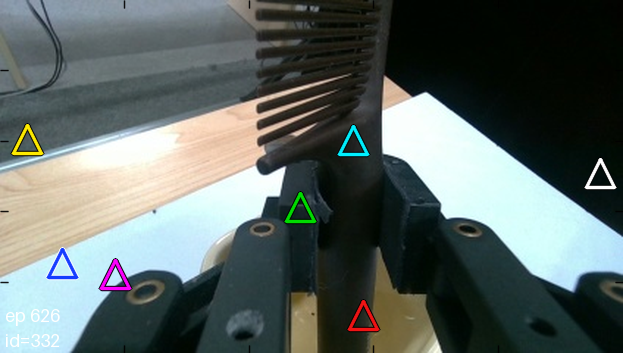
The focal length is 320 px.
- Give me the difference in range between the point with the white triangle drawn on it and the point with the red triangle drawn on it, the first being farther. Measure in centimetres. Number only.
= 72.0
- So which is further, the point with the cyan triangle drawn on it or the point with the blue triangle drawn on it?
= point with the blue triangle drawn on it
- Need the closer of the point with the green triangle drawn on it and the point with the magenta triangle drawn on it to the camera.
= point with the green triangle drawn on it
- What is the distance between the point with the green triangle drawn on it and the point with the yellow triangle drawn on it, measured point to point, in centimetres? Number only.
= 129.9
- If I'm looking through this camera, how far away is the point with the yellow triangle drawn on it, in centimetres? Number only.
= 100.6
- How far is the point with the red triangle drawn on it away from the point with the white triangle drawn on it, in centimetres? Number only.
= 103.3
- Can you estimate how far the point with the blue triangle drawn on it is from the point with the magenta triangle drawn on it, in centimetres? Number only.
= 3.3
